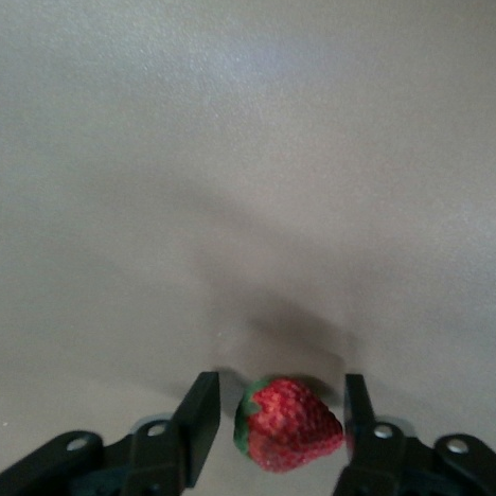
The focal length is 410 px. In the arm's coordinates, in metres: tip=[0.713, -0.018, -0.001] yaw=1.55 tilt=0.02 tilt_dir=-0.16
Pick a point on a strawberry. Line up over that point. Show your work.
Strawberry: at (285, 427)
Going straight down, the gripper lands at: (284, 395)
Offset right in the image ≈ 0.002 m
Offset up in the image ≈ 0.001 m
Image right, in the arm's axes = (cos(yaw), sin(yaw)) = (cos(1.55), sin(1.55)) = (0.021, 1.000)
Image up, in the arm's axes = (-sin(yaw), cos(yaw)) = (-1.000, 0.021)
Move = offset right × image right + offset up × image up = 0.002 × (0.021, 1.000) + 0.001 × (-1.000, 0.021) = (-0.001, 0.002) m
Target = tip + move = (0.713, -0.018) + (-0.001, 0.002) = (0.712, -0.016) m
Distance to move = √((-0.001)² + 0.002²) = 0.002 m
Already lined up (within 0.02 m)? 0.002 < 0.02, so yes
